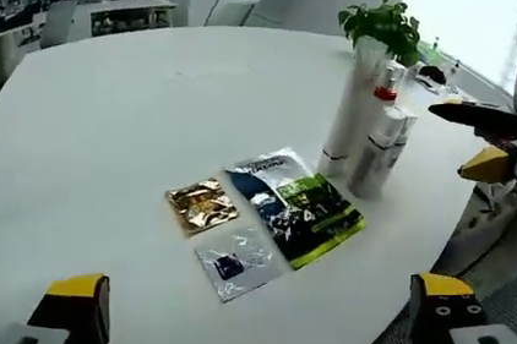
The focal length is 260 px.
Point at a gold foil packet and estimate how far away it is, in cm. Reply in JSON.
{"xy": [202, 206], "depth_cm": 28.0}
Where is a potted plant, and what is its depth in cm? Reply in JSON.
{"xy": [385, 25], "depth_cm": 81.5}
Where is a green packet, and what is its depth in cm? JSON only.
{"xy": [309, 218], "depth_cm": 28.3}
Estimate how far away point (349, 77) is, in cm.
27.0
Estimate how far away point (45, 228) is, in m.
0.209
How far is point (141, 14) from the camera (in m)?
2.766
